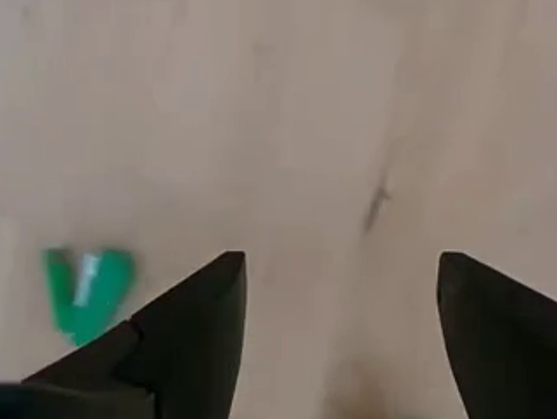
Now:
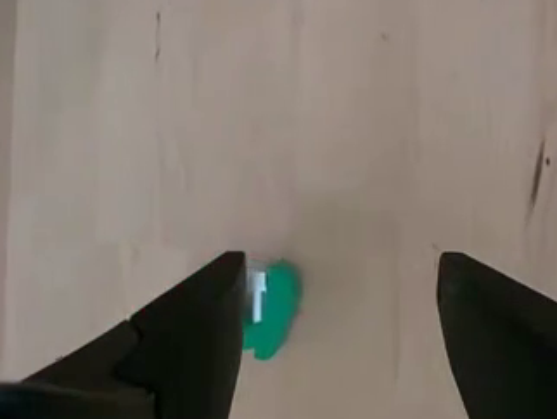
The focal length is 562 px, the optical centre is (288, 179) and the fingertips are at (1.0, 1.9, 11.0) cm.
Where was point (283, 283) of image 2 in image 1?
[117, 268]
